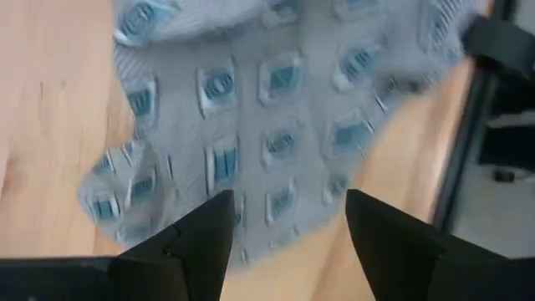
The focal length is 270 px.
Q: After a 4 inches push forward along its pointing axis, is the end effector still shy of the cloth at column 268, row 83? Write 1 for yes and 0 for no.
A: 0
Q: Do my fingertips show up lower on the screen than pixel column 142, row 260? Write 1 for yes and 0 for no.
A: 0.
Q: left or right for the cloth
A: Left.
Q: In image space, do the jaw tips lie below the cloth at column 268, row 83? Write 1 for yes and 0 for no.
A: 1.
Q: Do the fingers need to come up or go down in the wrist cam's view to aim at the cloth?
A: Up.
